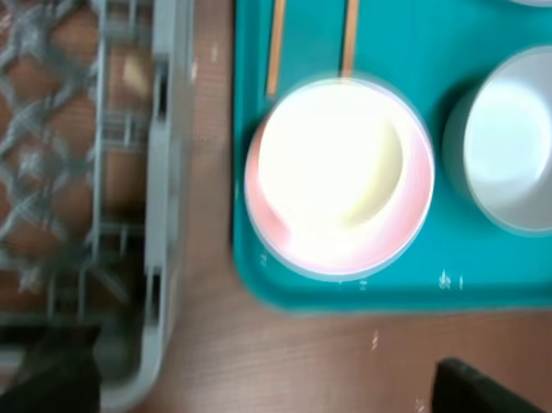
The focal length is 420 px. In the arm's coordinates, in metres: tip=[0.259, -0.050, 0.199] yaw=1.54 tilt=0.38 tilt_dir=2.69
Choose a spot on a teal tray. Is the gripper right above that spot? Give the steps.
Teal tray: at (437, 36)
Where the gripper would land: (218, 239)
Offset right in the picture ~ 0.157 m
Offset up in the picture ~ 0.148 m
Picture right, in the arm's axes = (cos(yaw), sin(yaw)) = (cos(1.54), sin(1.54)) = (0.031, 1.000)
Picture up, in the arm's axes = (-sin(yaw), cos(yaw)) = (-1.000, 0.031)
Move = offset right * picture right + offset up * picture up = 0.157 * (0.031, 1.000) + 0.148 * (-1.000, 0.031) = (-0.143, 0.162) m
New position = tip + move = (0.259, -0.050) + (-0.143, 0.162) = (0.116, 0.112) m
Distance to move = sqrt((-0.143)**2 + 0.162**2) = 0.216 m
Lined up (within 0.02 m)? 0.216 >= 0.02, so no
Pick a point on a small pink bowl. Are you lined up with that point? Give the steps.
Small pink bowl: at (374, 243)
Where the gripper would land: (218, 239)
Offset right in the picture ~ 0.099 m
Offset up in the picture ~ 0.003 m
Picture right, in the arm's axes = (cos(yaw), sin(yaw)) = (cos(1.54), sin(1.54)) = (0.031, 1.000)
Picture up, in the arm's axes = (-sin(yaw), cos(yaw)) = (-1.000, 0.031)
Move = offset right * picture right + offset up * picture up = 0.099 * (0.031, 1.000) + 0.003 * (-1.000, 0.031) = (0.000, 0.099) m
New position = tip + move = (0.259, -0.050) + (0.000, 0.099) = (0.259, 0.049) m
Distance to move = sqrt(0.000**2 + 0.099**2) = 0.099 m
Lined up (within 0.02 m)? 0.099 >= 0.02, so no
